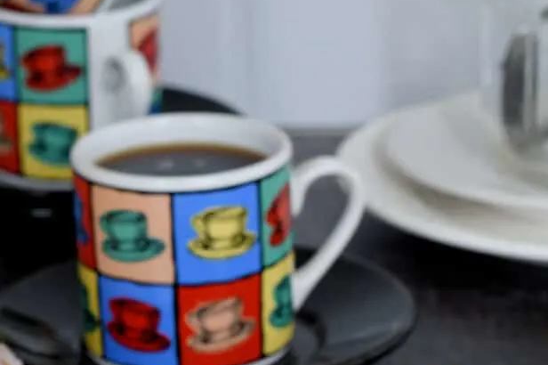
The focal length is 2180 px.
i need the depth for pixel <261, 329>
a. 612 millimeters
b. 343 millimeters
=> a
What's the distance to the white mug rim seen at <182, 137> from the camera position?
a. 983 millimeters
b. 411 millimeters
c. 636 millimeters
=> c
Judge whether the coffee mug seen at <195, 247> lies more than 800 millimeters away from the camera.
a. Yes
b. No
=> b
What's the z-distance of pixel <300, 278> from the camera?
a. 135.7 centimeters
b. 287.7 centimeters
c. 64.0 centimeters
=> c
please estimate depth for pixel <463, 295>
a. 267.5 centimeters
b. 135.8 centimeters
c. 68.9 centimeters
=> c
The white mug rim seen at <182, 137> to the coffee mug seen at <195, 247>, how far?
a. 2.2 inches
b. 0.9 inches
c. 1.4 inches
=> a
